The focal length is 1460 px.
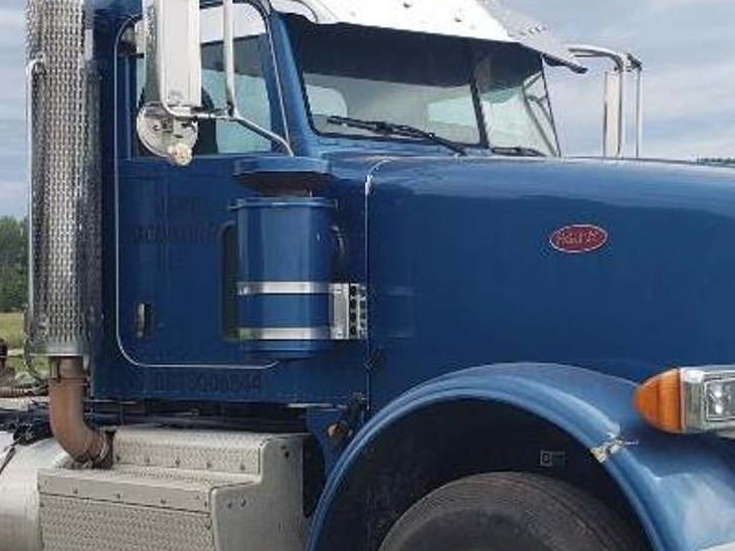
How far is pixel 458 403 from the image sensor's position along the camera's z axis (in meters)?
4.86

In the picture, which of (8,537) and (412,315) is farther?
(8,537)

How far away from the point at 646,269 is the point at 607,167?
0.52 meters

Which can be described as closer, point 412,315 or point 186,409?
point 412,315

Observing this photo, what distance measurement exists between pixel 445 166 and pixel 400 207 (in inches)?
9.6

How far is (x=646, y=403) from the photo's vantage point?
14.5 ft

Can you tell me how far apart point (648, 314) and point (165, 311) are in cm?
233

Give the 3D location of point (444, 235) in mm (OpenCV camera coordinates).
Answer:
(286, -146, 5434)

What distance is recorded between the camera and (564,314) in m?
5.09

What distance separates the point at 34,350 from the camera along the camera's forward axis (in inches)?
253

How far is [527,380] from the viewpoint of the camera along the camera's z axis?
185 inches

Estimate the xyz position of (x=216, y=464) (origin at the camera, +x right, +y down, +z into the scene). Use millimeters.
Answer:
(-601, 751, 5796)

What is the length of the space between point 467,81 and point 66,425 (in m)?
2.30

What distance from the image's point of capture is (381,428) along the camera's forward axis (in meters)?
4.93

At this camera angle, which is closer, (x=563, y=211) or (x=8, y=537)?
(x=563, y=211)

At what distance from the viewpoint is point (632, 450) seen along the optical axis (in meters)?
4.38

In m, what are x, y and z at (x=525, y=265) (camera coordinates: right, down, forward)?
(0.56, -0.03, 5.20)

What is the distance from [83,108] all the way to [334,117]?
1.18m

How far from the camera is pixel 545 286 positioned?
514cm

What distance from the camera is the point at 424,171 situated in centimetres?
558

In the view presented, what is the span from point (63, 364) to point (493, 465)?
2.06 m
